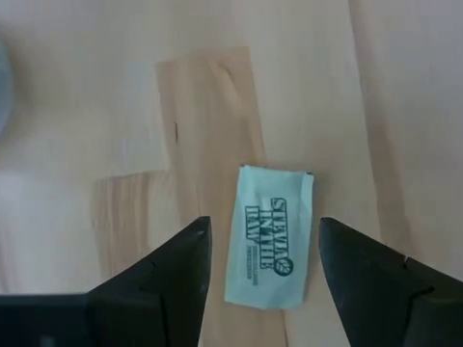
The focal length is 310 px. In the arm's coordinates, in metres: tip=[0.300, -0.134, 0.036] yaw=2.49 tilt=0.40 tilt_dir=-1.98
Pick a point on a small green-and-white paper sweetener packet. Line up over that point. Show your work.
Small green-and-white paper sweetener packet: pixel (272, 211)
Spot straight below the gripper: (267, 222)
Gap right in the image ≈ 0.002 m
Gap up in the image ≈ 0.004 m
Image right, in the arm's axes = (cos(yaw), sin(yaw)) = (cos(2.49), sin(2.49)) = (-0.795, 0.606)
Image up, in the arm's axes = (-sin(yaw), cos(yaw)) = (-0.606, -0.795)
Move = gap right · image right + gap up · image up = 0.002 · (-0.795, 0.606) + 0.004 · (-0.606, -0.795) = (-0.004, -0.002) m
Target = tip + move = (0.300, -0.134) + (-0.004, -0.002) = (0.296, -0.136) m
Length of the move = √((-0.004)² + (-0.002)²) = 0.004 m
Lined up before moving (within 0.02 m)? 0.004 < 0.02, so yes
